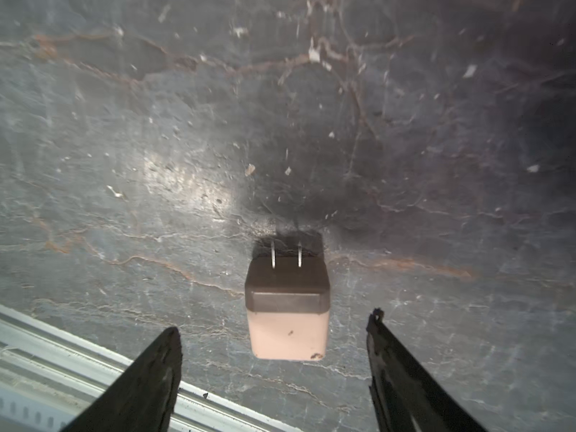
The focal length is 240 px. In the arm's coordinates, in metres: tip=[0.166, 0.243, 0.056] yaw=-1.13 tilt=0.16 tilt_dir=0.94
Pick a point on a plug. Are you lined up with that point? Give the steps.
Plug: at (287, 318)
Where the gripper would land: (276, 307)
Error right in the picture: about 0.005 m
Error up in the picture: about -0.006 m
Picture right, in the arm's axes = (cos(yaw), sin(yaw)) = (cos(-1.13), sin(-1.13)) = (0.427, -0.904)
Picture up, in the arm's axes = (-sin(yaw), cos(yaw)) = (0.904, 0.427)
Move = error right * picture right + error up * picture up = 0.005 * (0.427, -0.904) + (-0.006) * (0.904, 0.427) = (-0.003, -0.007) m
New position = tip + move = (0.166, 0.243) + (-0.003, -0.007) = (0.163, 0.236) m
Distance to move = sqrt((-0.003)^2 + (-0.007)^2) = 0.008 m
Lined up (within 0.02 m)? 0.008 < 0.02, so yes
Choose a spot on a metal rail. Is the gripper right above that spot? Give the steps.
Metal rail: at (5, 354)
Where the gripper would land: (276, 307)
Error right in the picture: about -0.209 m
Error up in the picture: about -0.078 m
Picture right, in the arm's axes = (cos(yaw), sin(yaw)) = (cos(-1.13), sin(-1.13)) = (0.427, -0.904)
Picture up, in the arm's axes = (-sin(yaw), cos(yaw)) = (0.904, 0.427)
Move = error right * picture right + error up * picture up = -0.209 * (0.427, -0.904) + (-0.078) * (0.904, 0.427) = (-0.160, 0.156) m
New position = tip + move = (0.166, 0.243) + (-0.160, 0.156) = (0.006, 0.399) m
Distance to move = sqrt((-0.160)^2 + 0.156^2) = 0.223 m
Lined up (within 0.02 m)? 0.223 >= 0.02, so no
